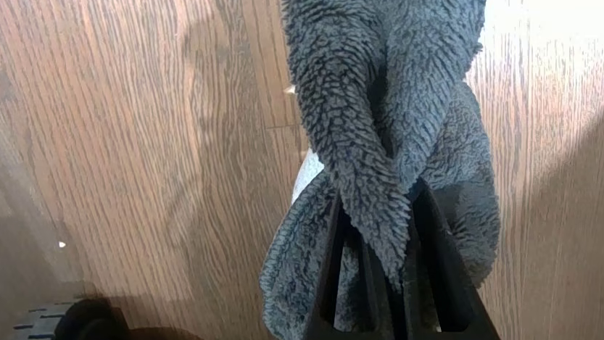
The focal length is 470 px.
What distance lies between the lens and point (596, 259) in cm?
49.3

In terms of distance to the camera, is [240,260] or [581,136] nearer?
[581,136]

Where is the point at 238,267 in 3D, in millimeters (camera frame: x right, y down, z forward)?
(-72, 108, 523)

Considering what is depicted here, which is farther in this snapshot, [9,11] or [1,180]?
[1,180]

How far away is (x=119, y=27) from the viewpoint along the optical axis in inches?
17.53

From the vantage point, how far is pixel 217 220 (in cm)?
50.5

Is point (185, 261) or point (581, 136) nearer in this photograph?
point (581, 136)

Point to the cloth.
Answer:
(388,77)

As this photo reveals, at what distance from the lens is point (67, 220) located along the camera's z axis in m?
0.52

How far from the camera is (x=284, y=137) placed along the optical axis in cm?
46.8

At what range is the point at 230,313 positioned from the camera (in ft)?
1.79

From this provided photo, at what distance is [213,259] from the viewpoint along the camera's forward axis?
0.52 metres

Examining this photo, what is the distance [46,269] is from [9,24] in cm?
26.3

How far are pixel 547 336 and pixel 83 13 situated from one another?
0.61m

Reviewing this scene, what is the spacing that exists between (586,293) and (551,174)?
16.7cm

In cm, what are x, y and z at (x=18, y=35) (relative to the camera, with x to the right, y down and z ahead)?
(-26.0, -12.3, 45.5)

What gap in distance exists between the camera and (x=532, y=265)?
1.641 feet

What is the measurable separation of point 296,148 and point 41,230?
297 millimetres
